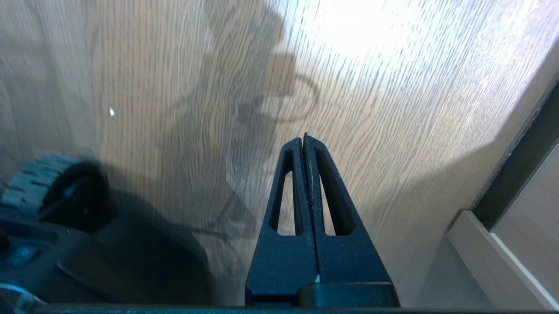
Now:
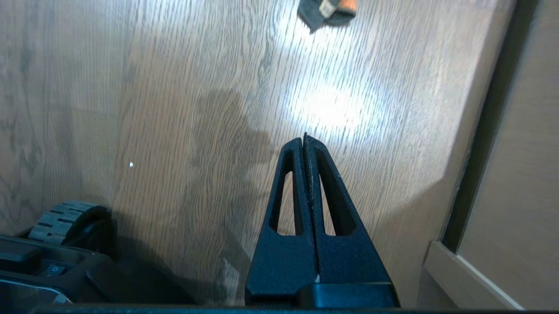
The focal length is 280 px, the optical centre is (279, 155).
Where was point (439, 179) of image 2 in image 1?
[488, 143]
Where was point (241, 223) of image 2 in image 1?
[244, 181]
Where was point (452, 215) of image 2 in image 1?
[494, 184]
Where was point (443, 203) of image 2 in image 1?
[486, 169]
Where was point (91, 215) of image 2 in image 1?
[72, 174]
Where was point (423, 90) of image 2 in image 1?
[497, 21]
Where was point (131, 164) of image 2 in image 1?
[111, 111]
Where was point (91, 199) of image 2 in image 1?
[74, 150]
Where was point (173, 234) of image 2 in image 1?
[170, 190]
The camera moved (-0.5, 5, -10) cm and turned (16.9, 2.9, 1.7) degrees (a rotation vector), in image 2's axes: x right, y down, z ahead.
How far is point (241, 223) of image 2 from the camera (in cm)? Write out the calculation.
Same point in image 1: (244, 181)
Lens distortion: small
With the camera's turn undone = (244, 181) rotated by (-16.9, -2.9, -1.7) degrees = (228, 271)
Shift in y = 271 − 223 = 48 px
Pixels from centre = 271 − 155 = 116 px
Depth = (focal length × move down − pixels from centre × move ahead) ÷ shift = (280 × 5 − 116 × (-10)) ÷ 48 = (1400 − (-1160)) ÷ 48 = 2560 ÷ 48 = 53.3 cm
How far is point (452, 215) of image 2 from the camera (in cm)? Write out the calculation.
Same point in image 1: (494, 184)
Lens distortion: small
With the camera's turn undone = (494, 184) rotated by (-16.9, -2.9, -1.7) degrees = (489, 263)
Shift in y = 263 − 215 = 48 px
Pixels from centre = 263 − 155 = 108 px
Depth = (focal length × move down − pixels from centre × move ahead) ÷ shift = (280 × 5 − 108 × (-10)) ÷ 48 = (1400 − (-1080)) ÷ 48 = 2480 ÷ 48 = 51.7 cm
